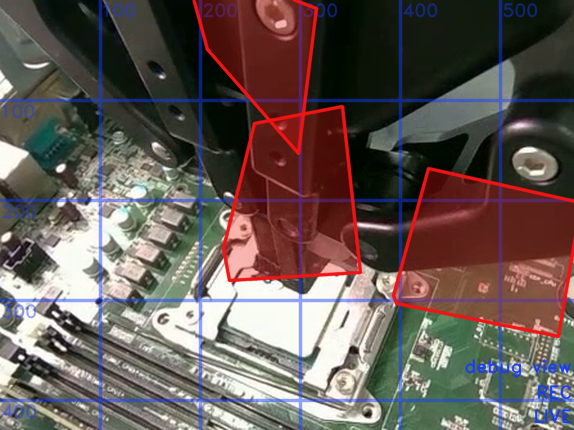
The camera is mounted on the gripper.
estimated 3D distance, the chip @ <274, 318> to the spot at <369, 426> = 0.06m.
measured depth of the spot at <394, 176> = 0.11m.
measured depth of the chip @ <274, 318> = 0.21m.
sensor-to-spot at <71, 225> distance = 0.25m.
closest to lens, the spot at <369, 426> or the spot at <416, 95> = The spot at <416, 95>.
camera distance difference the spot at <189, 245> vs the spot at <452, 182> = 0.15m.
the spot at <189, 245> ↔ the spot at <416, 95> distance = 0.18m.
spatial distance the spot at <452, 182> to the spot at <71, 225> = 0.21m.
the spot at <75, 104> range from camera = 0.27m.
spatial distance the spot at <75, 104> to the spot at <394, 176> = 0.22m.
